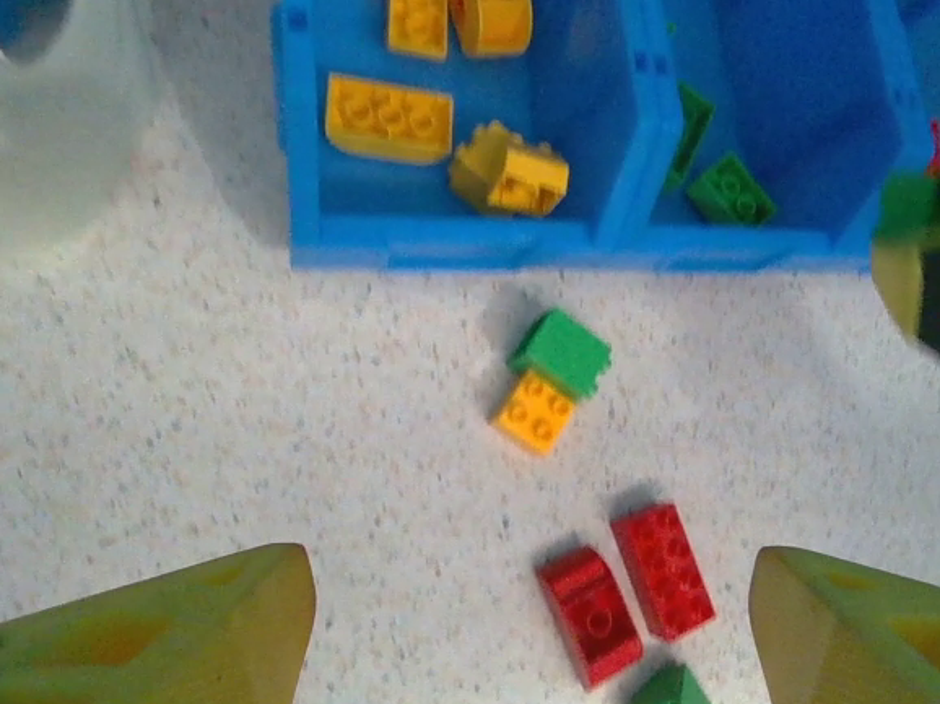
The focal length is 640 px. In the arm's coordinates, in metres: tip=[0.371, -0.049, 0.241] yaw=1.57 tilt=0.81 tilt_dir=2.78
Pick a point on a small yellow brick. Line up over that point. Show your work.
Small yellow brick: pixel (534, 412)
Where the gripper would land: (363, 540)
Offset right in the picture: about 0.078 m
Offset up in the picture: about 0.063 m
Picture right, in the arm's axes = (cos(yaw), sin(yaw)) = (cos(1.57), sin(1.57)) = (0.001, 1.000)
Picture up, in the arm's axes = (-sin(yaw), cos(yaw)) = (-1.000, 0.001)
Move = offset right * picture right + offset up * picture up = 0.078 * (0.001, 1.000) + 0.063 * (-1.000, 0.001) = (-0.063, 0.078) m
New position = tip + move = (0.371, -0.049) + (-0.063, 0.078) = (0.308, 0.029) m
Distance to move = sqrt((-0.063)^2 + 0.078^2) = 0.100 m
Already lined up (within 0.02 m)? 0.100 >= 0.02, so no
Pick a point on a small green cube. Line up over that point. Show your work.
Small green cube: pixel (561, 353)
Where the gripper would land: (363, 540)
Offset right in the picture: about 0.088 m
Offset up in the picture: about 0.092 m
Picture right, in the arm's axes = (cos(yaw), sin(yaw)) = (cos(1.57), sin(1.57)) = (0.001, 1.000)
Picture up, in the arm's axes = (-sin(yaw), cos(yaw)) = (-1.000, 0.001)
Move = offset right * picture right + offset up * picture up = 0.088 * (0.001, 1.000) + 0.092 * (-1.000, 0.001) = (-0.092, 0.088) m
New position = tip + move = (0.371, -0.049) + (-0.092, 0.088) = (0.279, 0.039) m
Distance to move = sqrt((-0.092)^2 + 0.088^2) = 0.127 m
Already lined up (within 0.02 m)? 0.127 >= 0.02, so no
